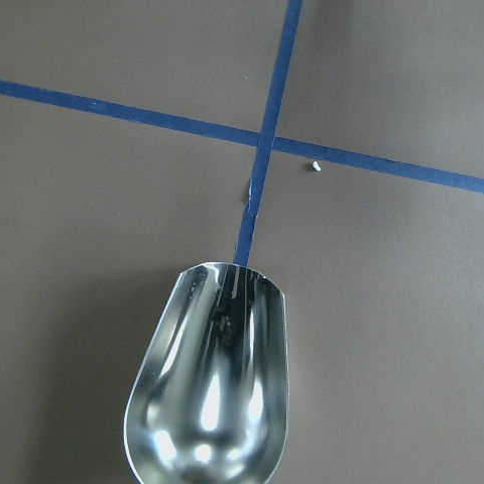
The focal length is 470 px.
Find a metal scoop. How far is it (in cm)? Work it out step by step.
Pixel: (206, 417)
Opposite edges: (138, 373), (286, 373)
Size in the image = 286 - 138 = 148 px
Physical size ≈ 9.4 cm
Distance = focal length × physical size / size in the image = 470 × 9.4 / 148 = 29.9 cm
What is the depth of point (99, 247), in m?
0.323
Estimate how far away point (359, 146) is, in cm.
33.0
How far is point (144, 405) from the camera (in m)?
0.287
